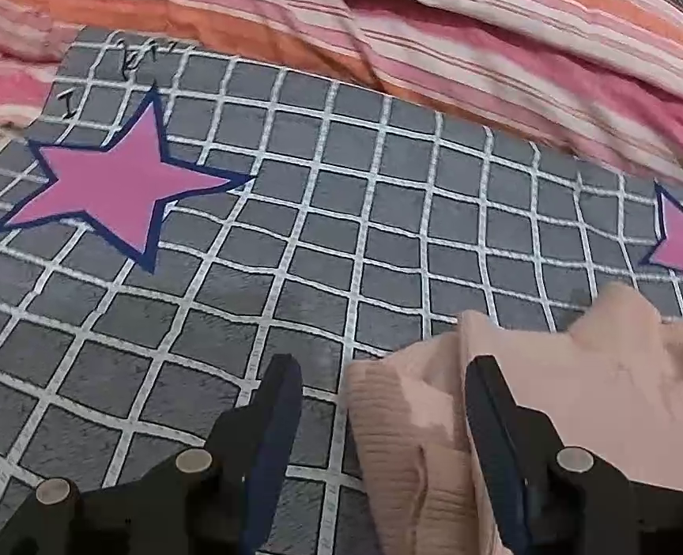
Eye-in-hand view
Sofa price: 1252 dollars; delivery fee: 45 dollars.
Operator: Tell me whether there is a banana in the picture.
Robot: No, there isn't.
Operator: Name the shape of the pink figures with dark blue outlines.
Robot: They are shaped like five-pointed stars.
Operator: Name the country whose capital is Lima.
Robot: Lima is the capital of Peru.
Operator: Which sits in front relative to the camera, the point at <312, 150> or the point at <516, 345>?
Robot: The point at <516, 345>.
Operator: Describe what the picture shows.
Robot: A black two-fingered gripper is over a pale pink garment on a dark grey fabric with a white grid and pink stars, with striped pink and orange cloth behind it.
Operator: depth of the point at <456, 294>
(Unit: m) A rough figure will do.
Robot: 0.29m.
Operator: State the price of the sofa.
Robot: The sofa costs 1252 dollars.
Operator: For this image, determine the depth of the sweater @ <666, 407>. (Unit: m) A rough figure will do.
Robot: 0.21m.
